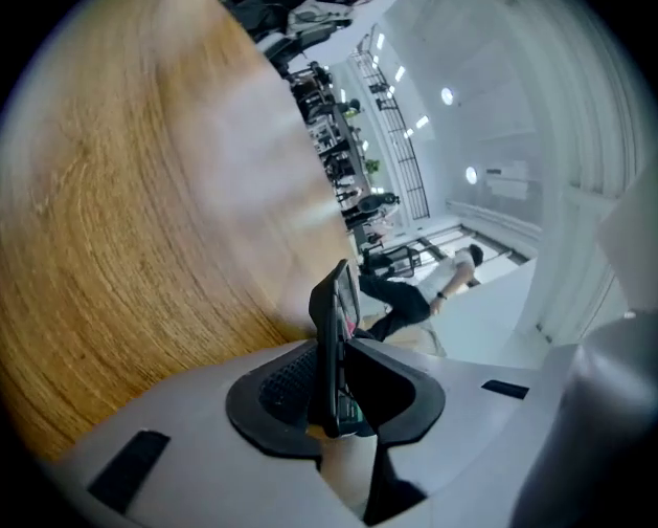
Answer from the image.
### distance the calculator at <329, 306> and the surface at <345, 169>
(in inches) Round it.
210 in

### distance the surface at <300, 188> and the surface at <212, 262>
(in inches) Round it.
10 in

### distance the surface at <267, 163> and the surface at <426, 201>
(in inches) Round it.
265 in

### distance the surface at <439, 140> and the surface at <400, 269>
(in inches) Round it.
209 in

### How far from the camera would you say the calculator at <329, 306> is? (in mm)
114 mm

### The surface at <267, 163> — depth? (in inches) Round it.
7 in

